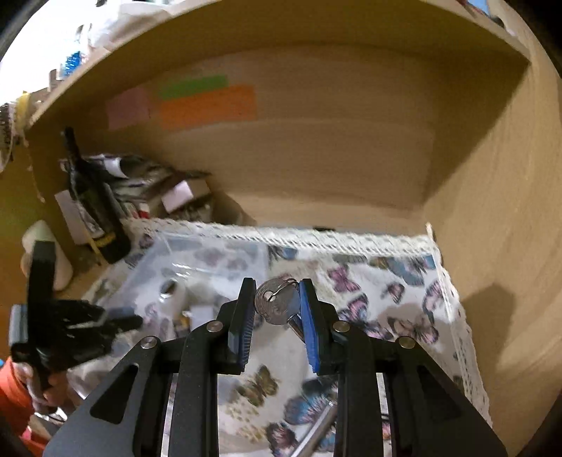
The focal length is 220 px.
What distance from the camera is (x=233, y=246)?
36.6 centimetres

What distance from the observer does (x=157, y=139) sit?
1.252ft

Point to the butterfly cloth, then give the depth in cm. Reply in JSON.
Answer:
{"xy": [386, 302], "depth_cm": 26.2}

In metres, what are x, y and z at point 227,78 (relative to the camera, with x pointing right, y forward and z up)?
(-0.083, 0.292, 0.264)

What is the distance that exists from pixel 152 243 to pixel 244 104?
30.9 cm

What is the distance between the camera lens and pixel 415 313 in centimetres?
23.9

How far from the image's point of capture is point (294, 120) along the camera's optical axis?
325 mm

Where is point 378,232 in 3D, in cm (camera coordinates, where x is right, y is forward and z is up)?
(21.2, 41.3, 0.2)

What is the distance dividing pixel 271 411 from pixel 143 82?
0.574 m

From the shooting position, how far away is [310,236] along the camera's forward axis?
355 millimetres

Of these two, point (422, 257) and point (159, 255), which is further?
point (159, 255)

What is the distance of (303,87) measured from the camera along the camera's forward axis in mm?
286

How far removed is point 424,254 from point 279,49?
1.333ft

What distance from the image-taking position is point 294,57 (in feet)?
0.840

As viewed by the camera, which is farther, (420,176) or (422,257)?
(420,176)

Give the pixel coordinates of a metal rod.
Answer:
(312,433)

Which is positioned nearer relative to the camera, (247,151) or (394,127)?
(394,127)

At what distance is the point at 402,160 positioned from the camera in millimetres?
319

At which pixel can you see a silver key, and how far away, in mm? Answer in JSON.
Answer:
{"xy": [277, 304], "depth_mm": 113}

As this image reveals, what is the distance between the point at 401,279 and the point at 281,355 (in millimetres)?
211
